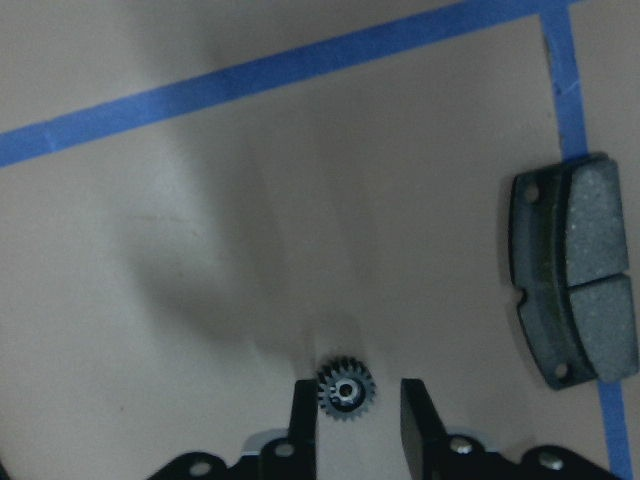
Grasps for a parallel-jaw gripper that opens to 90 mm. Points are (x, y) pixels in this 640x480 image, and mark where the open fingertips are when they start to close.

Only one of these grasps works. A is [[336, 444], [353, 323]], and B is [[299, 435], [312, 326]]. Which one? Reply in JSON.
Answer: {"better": "A", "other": "slips"}

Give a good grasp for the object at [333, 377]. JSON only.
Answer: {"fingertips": [[290, 386], [400, 384]]}

